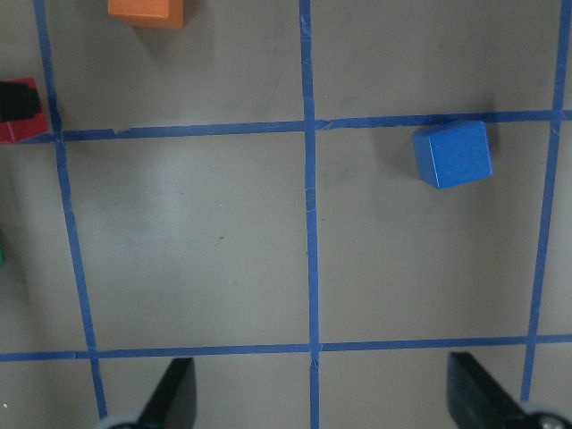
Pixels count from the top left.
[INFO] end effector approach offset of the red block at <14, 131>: 205 mm
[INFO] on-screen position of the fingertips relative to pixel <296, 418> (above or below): Above
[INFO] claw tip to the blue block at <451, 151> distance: 257 mm
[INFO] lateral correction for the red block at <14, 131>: Left
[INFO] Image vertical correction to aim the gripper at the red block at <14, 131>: Up
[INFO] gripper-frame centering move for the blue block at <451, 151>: 127 mm right / 89 mm up
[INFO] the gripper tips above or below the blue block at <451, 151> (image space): Below
